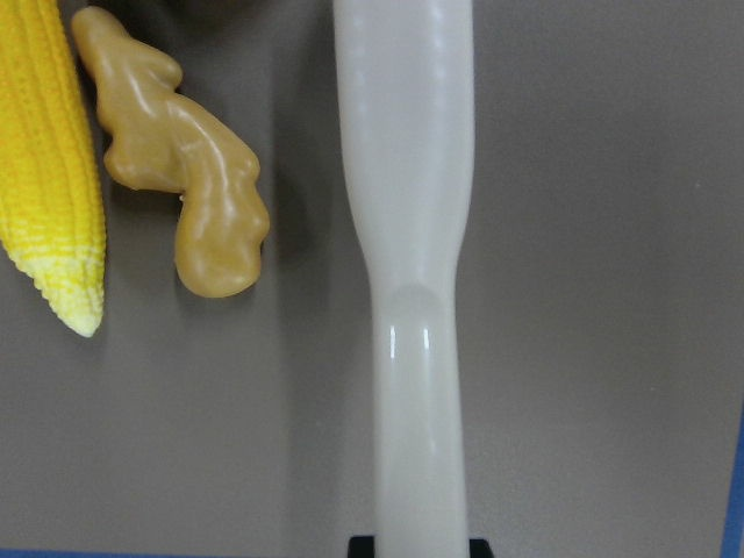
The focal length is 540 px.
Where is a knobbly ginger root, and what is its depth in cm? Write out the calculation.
Position in the image: (169, 145)
Edge pixels: (116, 181), (212, 116)
Apparent span = √((212 − 116)² + (181 − 116)²) = 116 px
Actual span ≈ 4.9 cm
Depth = focal length × actual span ÷ apparent span = 540 × 4.9 ÷ 116 = 22.8 cm
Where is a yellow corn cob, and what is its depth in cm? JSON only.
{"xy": [52, 235], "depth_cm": 21.2}
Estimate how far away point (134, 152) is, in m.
0.222
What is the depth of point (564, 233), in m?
0.258
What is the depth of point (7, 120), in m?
0.200
